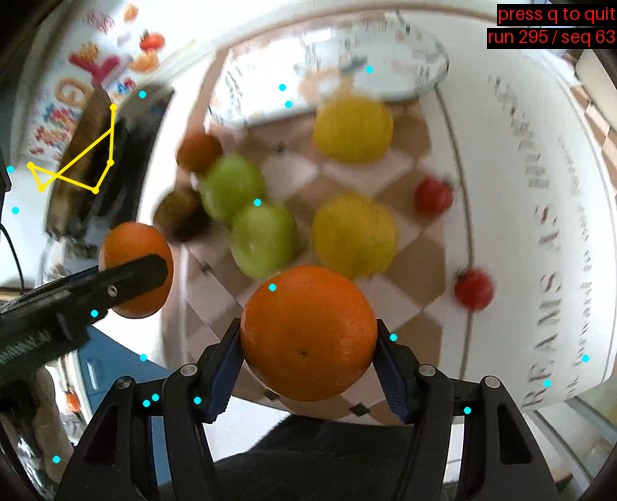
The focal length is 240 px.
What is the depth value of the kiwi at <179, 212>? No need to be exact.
20 cm
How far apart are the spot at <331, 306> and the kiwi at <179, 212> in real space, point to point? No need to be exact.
18 cm
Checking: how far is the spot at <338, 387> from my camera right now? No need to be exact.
9 cm
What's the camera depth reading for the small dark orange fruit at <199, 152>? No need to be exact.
21 cm
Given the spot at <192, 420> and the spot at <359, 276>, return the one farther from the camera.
the spot at <359, 276>
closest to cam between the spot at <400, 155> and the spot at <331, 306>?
the spot at <331, 306>
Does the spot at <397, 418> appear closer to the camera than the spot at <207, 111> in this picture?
yes
